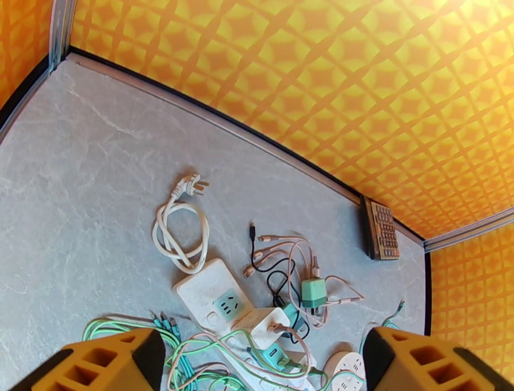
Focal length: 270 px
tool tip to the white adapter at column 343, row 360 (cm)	42.1
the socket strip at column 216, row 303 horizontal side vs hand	left
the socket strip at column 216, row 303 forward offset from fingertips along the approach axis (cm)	18.0
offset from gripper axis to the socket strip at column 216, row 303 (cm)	left: 5.7, down: 17.9
